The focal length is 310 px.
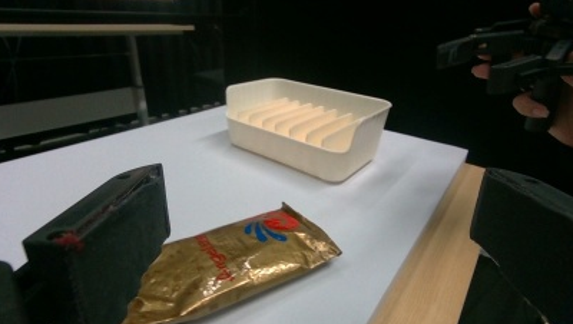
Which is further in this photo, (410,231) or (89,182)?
(89,182)

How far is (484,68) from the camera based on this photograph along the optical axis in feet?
1.159

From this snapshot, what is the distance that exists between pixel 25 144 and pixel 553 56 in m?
2.354

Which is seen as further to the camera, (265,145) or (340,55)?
(340,55)

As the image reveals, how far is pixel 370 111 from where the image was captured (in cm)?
48.1

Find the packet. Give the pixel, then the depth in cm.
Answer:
[232,268], 24.1 cm

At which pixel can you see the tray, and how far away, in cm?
(310, 126), 45.8 cm

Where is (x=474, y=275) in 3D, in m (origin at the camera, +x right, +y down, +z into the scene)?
(0.192, 0.116, 0.310)

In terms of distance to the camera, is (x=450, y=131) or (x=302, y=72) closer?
(x=450, y=131)

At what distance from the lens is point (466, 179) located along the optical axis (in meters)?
0.488

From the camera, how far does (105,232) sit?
6.4 cm

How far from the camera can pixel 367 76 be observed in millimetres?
928

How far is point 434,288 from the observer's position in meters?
0.288

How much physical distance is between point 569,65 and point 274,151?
1.078 ft

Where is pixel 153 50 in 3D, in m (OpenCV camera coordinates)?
(-0.951, -0.799, 2.253)

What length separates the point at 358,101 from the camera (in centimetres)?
49.0

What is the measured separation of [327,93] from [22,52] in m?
1.681

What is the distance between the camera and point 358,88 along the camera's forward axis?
964 millimetres

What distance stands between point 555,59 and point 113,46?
2.002m
